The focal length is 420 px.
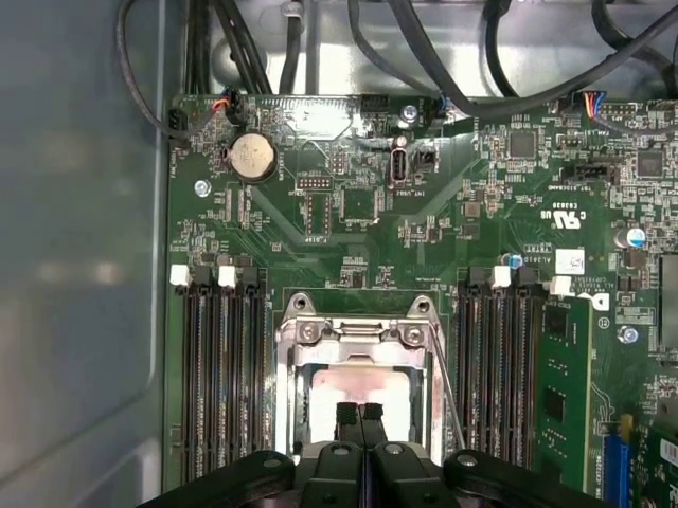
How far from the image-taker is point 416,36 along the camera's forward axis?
0.460 ft

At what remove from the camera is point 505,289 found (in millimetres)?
182

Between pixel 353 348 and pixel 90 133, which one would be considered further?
pixel 353 348

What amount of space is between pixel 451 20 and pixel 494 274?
5.05 inches

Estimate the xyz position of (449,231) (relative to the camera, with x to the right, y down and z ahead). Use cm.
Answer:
(5.1, -1.2, 19.1)

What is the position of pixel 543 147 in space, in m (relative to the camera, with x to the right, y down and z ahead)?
(0.094, -0.051, 0.190)

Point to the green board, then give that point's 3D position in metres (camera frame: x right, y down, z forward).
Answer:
[350, 234], at (0.006, -0.011, 0.192)

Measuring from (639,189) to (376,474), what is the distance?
174mm

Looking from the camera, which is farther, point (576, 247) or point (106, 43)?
point (576, 247)

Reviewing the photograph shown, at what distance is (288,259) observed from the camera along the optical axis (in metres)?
0.192

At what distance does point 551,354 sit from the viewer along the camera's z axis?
0.569 feet

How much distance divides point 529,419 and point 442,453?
4.1cm

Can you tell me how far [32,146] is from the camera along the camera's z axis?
0.111 m

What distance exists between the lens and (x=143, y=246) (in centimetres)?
17.8

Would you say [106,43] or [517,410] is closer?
[106,43]

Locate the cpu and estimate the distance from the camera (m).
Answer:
(355, 384), 0.182 m

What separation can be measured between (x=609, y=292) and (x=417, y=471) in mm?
141

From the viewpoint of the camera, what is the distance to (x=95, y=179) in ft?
0.467

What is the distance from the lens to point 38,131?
0.370 feet
